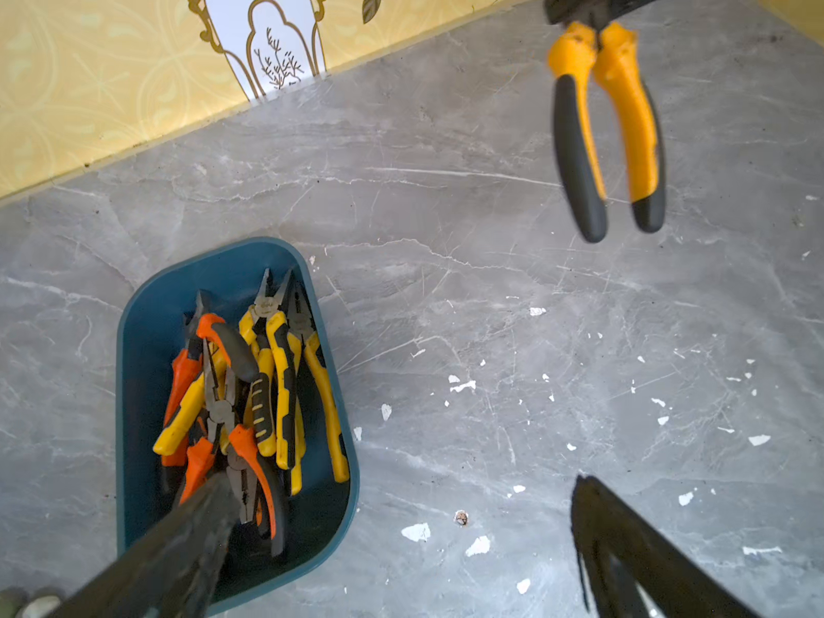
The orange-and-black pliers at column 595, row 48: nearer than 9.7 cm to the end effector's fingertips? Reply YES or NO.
NO
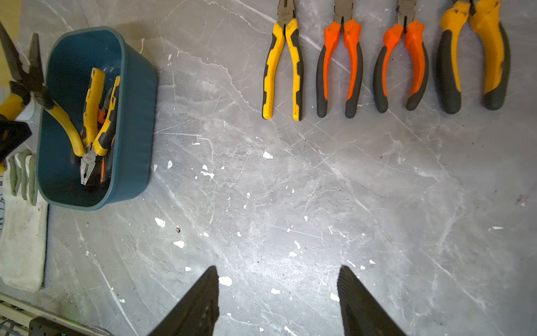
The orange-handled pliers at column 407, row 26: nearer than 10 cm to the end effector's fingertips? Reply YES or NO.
NO
